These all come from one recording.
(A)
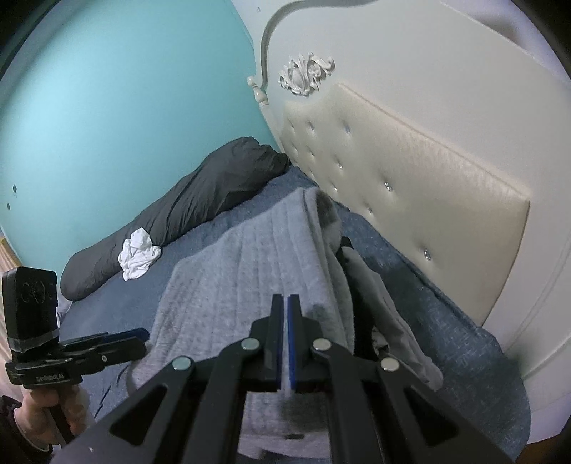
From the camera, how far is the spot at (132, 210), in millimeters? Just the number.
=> 1183
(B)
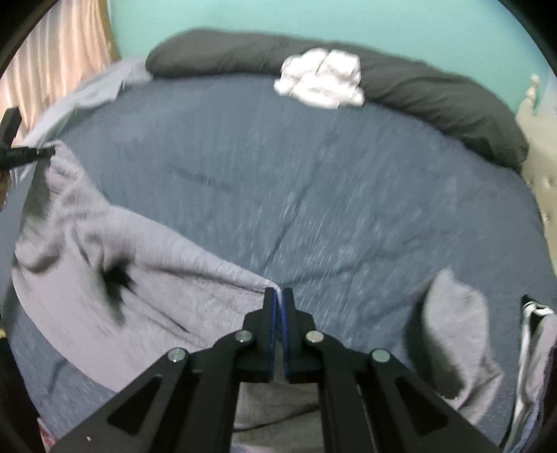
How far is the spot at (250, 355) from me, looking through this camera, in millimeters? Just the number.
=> 71
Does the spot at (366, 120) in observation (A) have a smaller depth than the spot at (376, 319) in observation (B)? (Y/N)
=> N.
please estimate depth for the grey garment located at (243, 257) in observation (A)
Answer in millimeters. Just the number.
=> 201
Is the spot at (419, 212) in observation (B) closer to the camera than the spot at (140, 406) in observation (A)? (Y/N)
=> N.
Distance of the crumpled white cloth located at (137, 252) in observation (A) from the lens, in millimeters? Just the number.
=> 974
